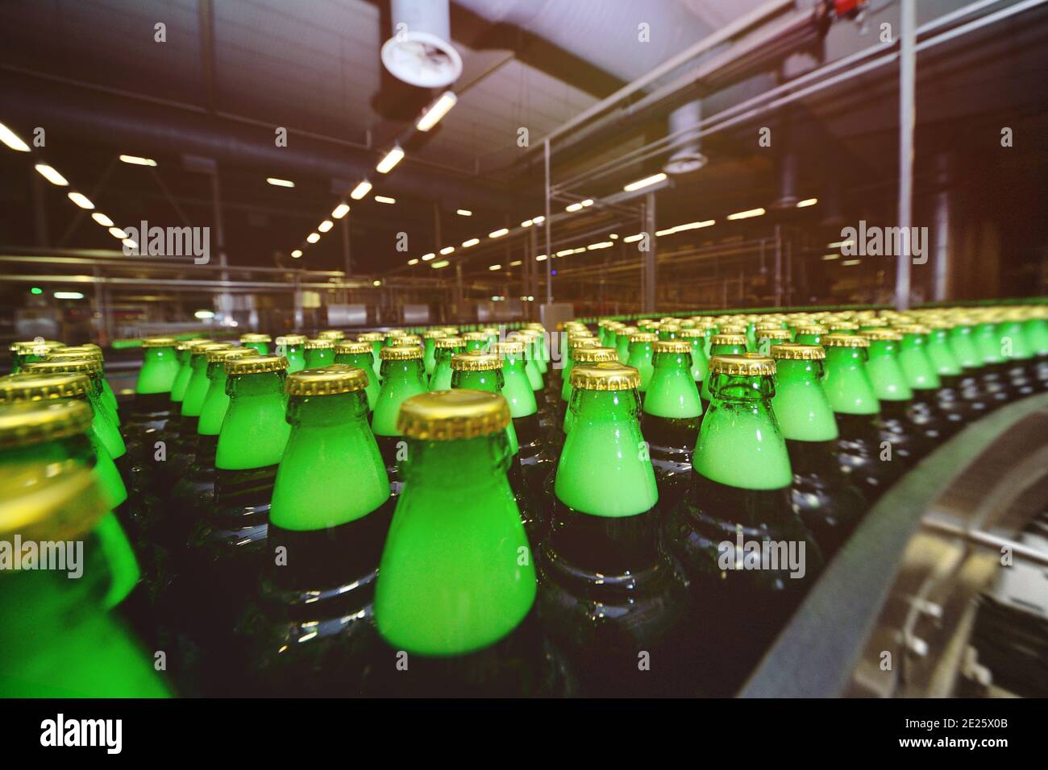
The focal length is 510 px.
please estimate depth for the gold bottle cap seen at [453, 415]
Round it.
15cm
The gold bottle cap seen at [453, 415]: how long? Round it.
3cm
3cm wide hole, the bottle neck seen at [462, 573] pass or not
nope
Judging by the image, how wide do you think the green glass bottle seen at [740, 527] is? Round it.
6cm
